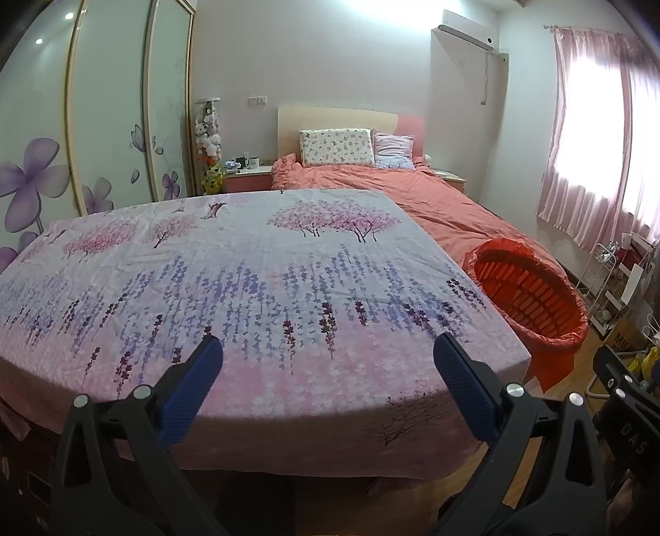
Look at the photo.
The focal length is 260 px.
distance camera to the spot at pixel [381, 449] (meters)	0.20
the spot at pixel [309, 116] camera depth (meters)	2.06
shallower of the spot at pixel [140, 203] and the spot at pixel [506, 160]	spot at pixel [140, 203]
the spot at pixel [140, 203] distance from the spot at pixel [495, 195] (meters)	3.58
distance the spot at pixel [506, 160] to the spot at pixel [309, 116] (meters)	2.32
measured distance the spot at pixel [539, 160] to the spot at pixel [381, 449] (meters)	3.04
